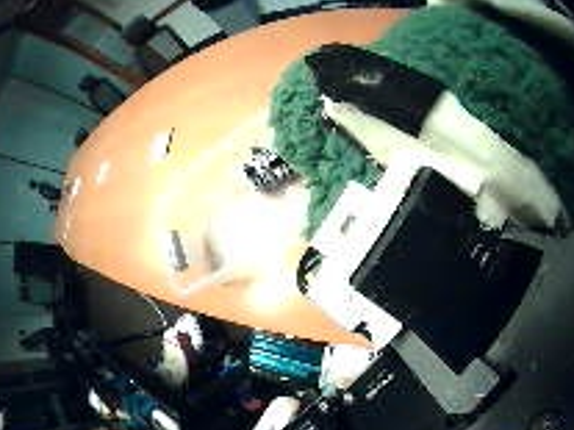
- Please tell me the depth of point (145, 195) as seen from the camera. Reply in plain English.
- The z-distance from the camera to point (145, 195) is 0.864 meters.
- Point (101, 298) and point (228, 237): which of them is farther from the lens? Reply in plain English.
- Measured from the camera, the farther of point (101, 298) and point (228, 237) is point (101, 298).
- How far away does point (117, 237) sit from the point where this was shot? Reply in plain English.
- The camera is separated from point (117, 237) by 0.901 meters.
